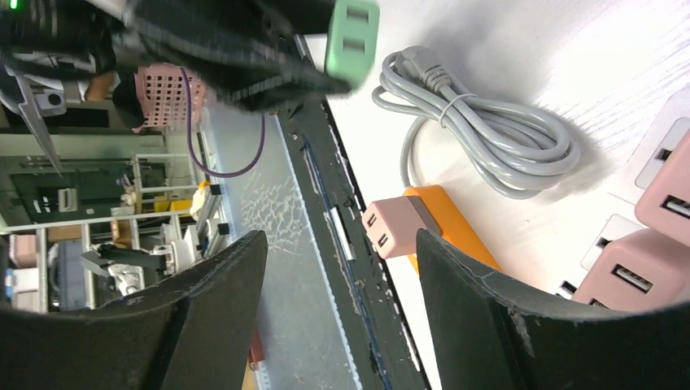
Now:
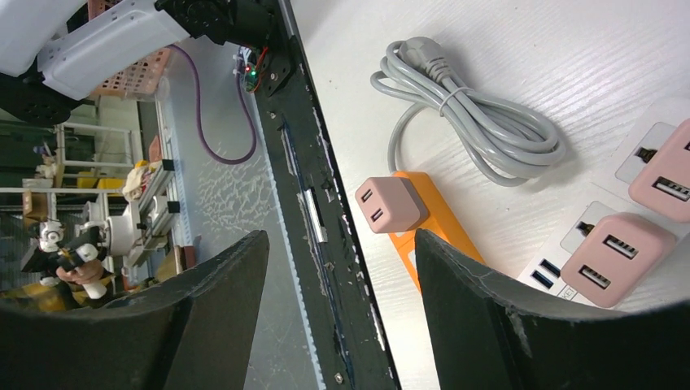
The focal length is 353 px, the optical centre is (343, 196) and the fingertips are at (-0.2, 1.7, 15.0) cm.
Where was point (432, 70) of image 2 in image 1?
[428, 80]
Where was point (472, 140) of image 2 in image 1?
[474, 153]
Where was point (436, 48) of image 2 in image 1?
[431, 56]
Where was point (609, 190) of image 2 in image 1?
[628, 201]
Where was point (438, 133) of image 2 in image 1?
[450, 143]
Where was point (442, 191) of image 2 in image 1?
[458, 203]
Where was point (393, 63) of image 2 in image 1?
[388, 78]
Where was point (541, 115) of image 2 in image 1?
[552, 115]
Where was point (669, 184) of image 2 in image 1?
[680, 202]
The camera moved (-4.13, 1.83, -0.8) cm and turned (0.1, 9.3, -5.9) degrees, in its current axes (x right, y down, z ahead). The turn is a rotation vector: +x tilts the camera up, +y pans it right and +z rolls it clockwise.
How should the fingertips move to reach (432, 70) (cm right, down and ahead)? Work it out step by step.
In image 1: (428, 80)
Lens distortion: small
Without the rotation = (428, 80) rotated by (-0.1, -9.3, 5.9) degrees = (380, 90)
Disparity in x = 380 - 432 = -52 px
Pixels from centre = 380 - 343 = 37 px
Depth = (focal length * move right - pixels from centre * move ahead) / disparity = (353 * (-4.13) - 37 * (-0.8)) / (-52) = (-1457.89 - (-29.6)) / (-52) = -1428.29 / (-52) = 27.5 cm
Right of the camera = (x - centre x) * depth / focal length = (432 - 343) * 27.5 / 353 = 6.9 cm
Down from the camera = (y - centre y) * depth / focal length = (70 - 196) * 27.5 / 353 = -9.8 cm
Offset = (right, down, depth) - fingertips = (6.9, -9.8, 27.5) - (-0.2, 1.7, 15.0) = (7.1, -11.5, 12.5) cm
Between the fingers? no
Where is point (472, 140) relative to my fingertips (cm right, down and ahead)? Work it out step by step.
In image 1: (474, 153)
Lens distortion: small
Without the rotation = (474, 153) rotated by (-0.1, -9.3, 5.9) degrees = (416, 166)
Disparity in x = 416 - 472 = -56 px
Pixels from centre = 416 - 343 = 73 px
Depth = (focal length * move right - pixels from centre * move ahead) / disparity = (353 * (-4.13) - 73 * (-0.8)) / (-56) = (-1457.89 - (-58.4)) / (-56) = -1399.49 / (-56) = 25.0 cm
Right of the camera = (x - centre x) * depth / focal length = (472 - 343) * 25.0 / 353 = 9.1 cm
Down from the camera = (y - centre y) * depth / focal length = (140 - 196) * 25.0 / 353 = -4.0 cm
Offset = (right, down, depth) - fingertips = (9.1, -4.0, 25.0) - (-0.2, 1.7, 15.0) = (9.3, -5.7, 10.0) cm
Between the fingers? no
